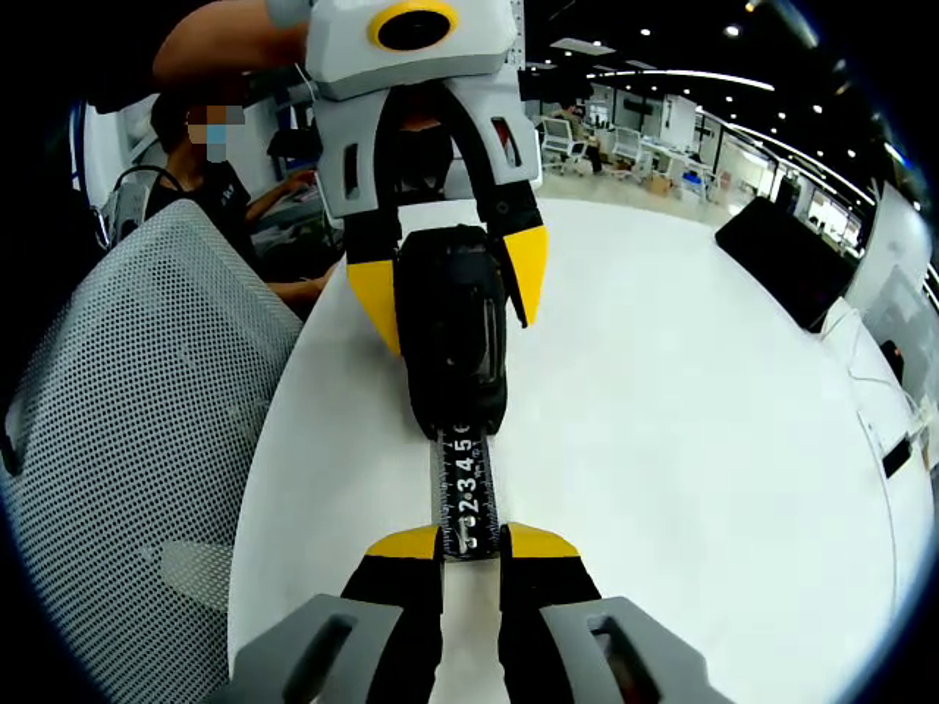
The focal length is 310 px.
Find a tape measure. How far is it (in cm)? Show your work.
Location: (467, 492)
Opposite edges: (440, 494), (493, 491)
Size in pixels = √((493 − 440)² + (494 − 491)²) = 53 px
Actual size ≈ 2.3 cm
Depth = focal length × actual size ÷ size in pixels = 310 × 2.3 ÷ 53 = 13.5 cm
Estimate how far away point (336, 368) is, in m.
0.194
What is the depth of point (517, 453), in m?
0.151
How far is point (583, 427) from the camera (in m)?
0.159
